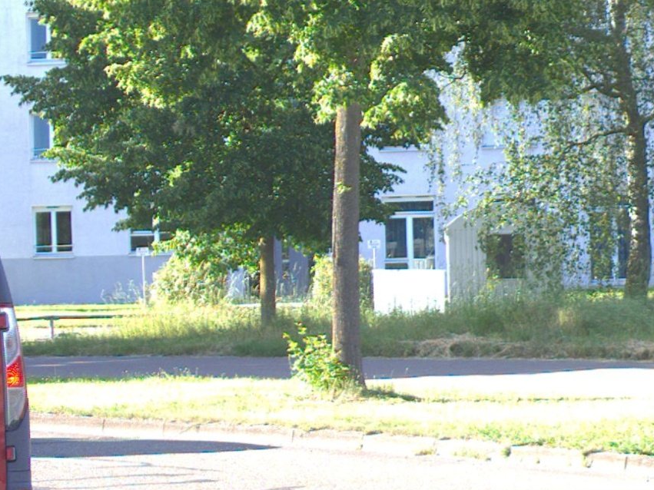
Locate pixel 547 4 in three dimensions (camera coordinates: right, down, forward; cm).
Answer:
(197, -214, 2348)

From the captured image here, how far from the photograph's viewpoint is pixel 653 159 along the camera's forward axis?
140 ft

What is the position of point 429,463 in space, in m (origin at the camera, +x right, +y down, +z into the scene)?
(0.75, 1.60, 19.40)

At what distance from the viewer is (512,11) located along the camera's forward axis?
23.8m

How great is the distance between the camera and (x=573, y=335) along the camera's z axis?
3285 cm

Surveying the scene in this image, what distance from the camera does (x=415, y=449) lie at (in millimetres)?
20715

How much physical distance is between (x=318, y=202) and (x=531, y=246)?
402 inches

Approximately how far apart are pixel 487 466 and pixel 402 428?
2625 millimetres

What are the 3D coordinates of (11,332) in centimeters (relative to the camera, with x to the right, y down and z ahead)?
(-115, 32, 966)

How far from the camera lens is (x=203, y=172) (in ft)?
138

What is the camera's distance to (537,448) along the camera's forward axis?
64.1 feet

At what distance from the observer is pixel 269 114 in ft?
131

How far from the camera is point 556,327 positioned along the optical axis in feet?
110

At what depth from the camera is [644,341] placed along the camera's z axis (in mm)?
31698
